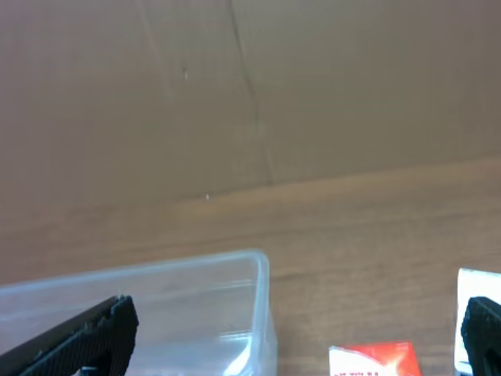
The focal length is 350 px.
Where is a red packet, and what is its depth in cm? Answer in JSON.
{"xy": [380, 361], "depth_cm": 27.1}
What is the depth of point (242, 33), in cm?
53.1
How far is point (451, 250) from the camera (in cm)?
41.1
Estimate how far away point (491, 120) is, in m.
0.574
